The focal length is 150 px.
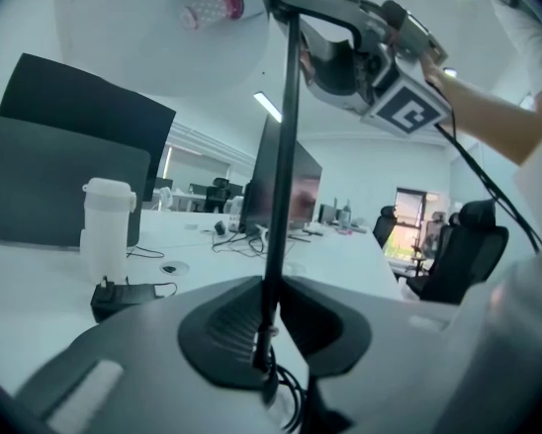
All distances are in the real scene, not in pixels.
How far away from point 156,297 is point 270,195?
44.3 cm

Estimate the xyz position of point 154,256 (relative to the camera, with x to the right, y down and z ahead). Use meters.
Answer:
(-0.295, 0.105, 0.319)

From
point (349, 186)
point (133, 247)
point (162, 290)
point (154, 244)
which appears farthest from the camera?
point (349, 186)

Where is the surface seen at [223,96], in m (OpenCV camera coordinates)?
(-1.163, -2.940, 2.900)

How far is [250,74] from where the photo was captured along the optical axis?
91.23 inches

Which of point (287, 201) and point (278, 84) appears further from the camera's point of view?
point (278, 84)

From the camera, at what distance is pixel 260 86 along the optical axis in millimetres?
2656

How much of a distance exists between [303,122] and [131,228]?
454.0 centimetres

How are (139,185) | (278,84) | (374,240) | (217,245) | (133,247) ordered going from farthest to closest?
1. (278,84)
2. (374,240)
3. (217,245)
4. (133,247)
5. (139,185)

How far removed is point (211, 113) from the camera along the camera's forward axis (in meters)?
3.032

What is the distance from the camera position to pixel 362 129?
3127 mm

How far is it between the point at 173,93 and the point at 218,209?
2.694 metres

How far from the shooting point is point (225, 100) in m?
3.045

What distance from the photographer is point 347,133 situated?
10.261 feet

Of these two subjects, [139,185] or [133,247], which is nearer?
[139,185]

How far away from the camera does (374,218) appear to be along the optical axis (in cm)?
304.1

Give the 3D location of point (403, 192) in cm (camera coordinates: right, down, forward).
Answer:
(305.6, -52.5, 279.4)

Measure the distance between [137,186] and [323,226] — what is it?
5.342ft

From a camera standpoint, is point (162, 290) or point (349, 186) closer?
point (162, 290)

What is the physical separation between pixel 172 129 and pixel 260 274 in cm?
331.7

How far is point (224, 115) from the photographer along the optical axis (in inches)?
130.96

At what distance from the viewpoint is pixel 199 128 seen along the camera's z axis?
290.8 centimetres

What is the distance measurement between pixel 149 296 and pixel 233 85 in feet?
12.979
